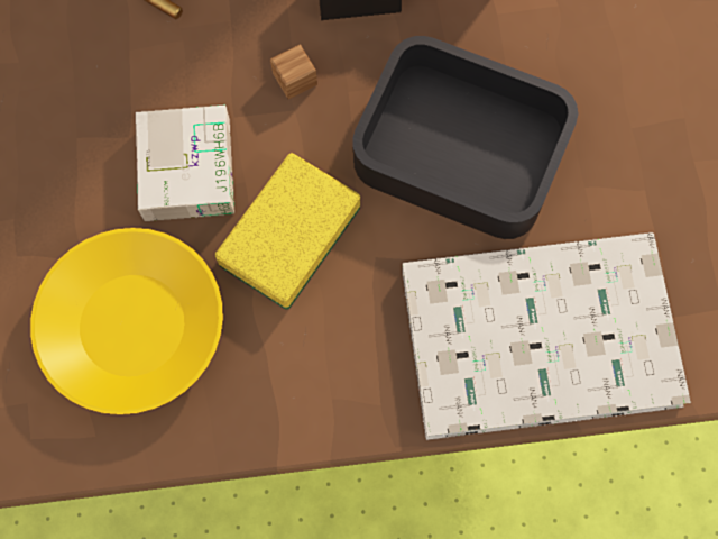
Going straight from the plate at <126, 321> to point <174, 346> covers 4.2 centimetres.
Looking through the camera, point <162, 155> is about 83.7 centimetres away.
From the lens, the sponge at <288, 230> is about 81.8 centimetres away.
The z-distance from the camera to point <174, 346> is 81.5 centimetres.
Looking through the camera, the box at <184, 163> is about 83.5 centimetres away.
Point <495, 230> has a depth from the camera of 83.0 centimetres.
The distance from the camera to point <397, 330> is 82.1 centimetres.
